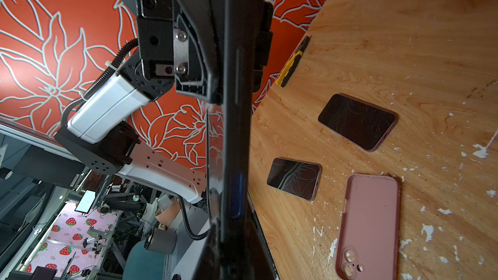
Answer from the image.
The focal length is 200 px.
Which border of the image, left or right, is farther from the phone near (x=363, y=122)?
left
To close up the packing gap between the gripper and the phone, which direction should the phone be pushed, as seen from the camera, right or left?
left
